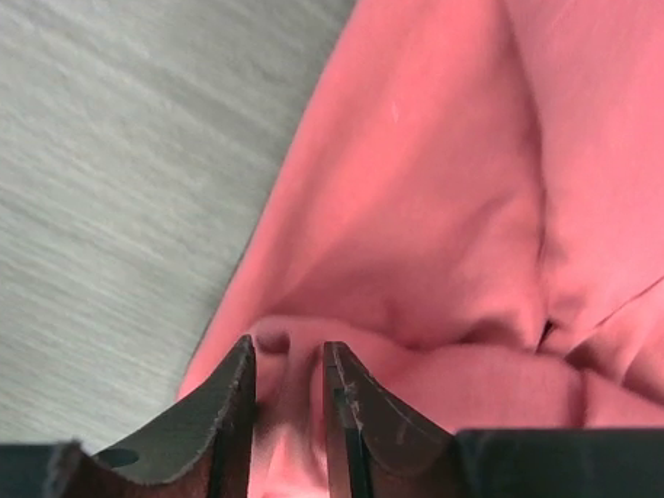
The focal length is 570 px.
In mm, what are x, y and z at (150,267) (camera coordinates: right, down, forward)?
(-67, 7, 207)

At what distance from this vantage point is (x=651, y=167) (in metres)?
0.164

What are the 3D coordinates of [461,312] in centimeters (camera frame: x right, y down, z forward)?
(4.2, 2.1, 18.9)

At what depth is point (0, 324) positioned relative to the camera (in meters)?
0.221

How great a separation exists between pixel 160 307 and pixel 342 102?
10.4cm

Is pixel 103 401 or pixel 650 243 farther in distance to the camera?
pixel 103 401

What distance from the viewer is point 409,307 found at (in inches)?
7.66

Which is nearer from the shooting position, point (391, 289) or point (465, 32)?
point (465, 32)

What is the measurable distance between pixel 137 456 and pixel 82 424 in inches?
7.68

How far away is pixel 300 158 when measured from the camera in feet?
0.578

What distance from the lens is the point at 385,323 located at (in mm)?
197

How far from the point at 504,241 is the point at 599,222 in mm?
27

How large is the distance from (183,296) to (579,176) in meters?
0.139

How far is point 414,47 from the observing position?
0.544ft

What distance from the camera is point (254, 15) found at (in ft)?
0.558

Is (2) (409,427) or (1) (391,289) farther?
(1) (391,289)

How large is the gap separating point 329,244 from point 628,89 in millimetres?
95

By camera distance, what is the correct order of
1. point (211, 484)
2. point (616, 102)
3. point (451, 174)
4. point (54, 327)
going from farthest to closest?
point (54, 327) → point (451, 174) → point (616, 102) → point (211, 484)

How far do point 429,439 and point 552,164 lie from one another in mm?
108

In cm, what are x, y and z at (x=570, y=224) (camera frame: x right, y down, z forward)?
(7.0, -0.7, 17.1)

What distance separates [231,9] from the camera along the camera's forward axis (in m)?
0.170

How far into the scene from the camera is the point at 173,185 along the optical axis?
193 mm

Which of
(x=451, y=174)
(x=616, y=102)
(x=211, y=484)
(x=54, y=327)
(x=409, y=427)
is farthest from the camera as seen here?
(x=54, y=327)
